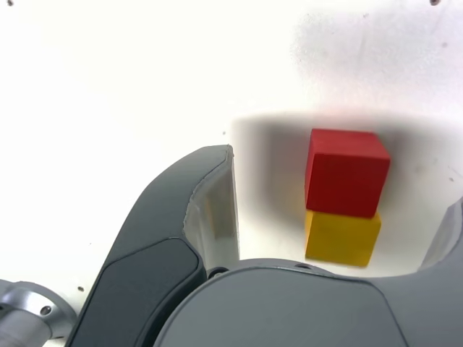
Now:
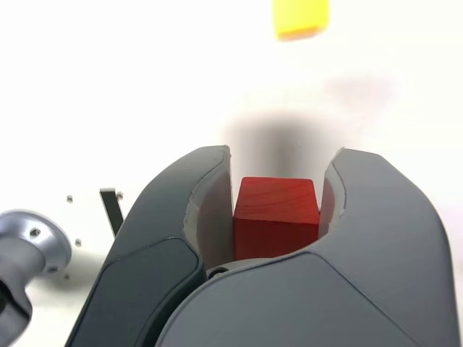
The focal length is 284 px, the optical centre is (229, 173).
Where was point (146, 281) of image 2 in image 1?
on the gripper
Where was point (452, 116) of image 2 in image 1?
out of view
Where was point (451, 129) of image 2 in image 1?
out of view
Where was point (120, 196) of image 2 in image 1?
hidden
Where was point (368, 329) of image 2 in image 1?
on the gripper
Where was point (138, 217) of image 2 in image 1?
on the gripper
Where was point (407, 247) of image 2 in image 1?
out of view
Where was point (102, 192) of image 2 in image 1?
hidden
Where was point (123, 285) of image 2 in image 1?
on the gripper
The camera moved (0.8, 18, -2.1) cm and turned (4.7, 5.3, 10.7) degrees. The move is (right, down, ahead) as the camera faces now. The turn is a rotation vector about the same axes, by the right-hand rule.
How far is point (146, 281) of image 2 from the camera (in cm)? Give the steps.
Same point in image 1: it moves with the camera, so can't triangulate
Depth ≈ 6.6 cm
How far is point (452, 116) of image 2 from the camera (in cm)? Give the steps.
Same point in image 1: out of view, so can't triangulate
Depth ≈ 27.5 cm
